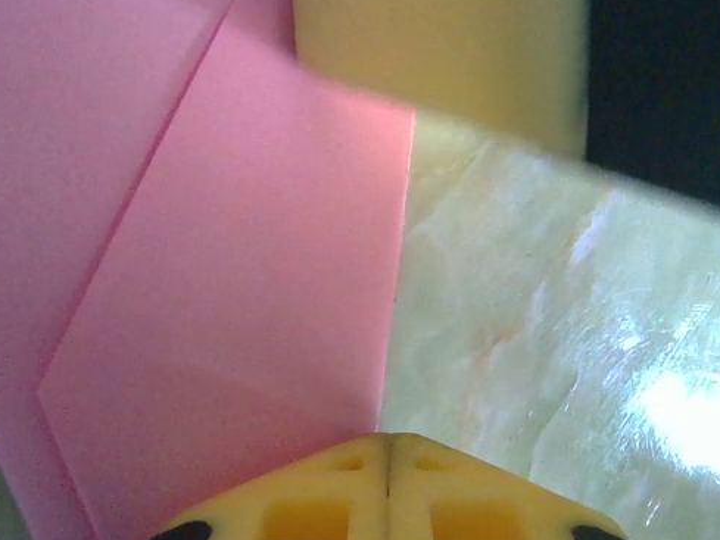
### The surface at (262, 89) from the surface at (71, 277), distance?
1.3 in.

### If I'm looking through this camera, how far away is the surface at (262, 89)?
2.9 in.

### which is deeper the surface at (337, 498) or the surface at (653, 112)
The surface at (337, 498).

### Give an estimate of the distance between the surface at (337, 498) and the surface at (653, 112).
2.2 in.

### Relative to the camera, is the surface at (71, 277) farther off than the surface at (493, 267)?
No.

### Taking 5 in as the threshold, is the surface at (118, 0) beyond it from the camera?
No.

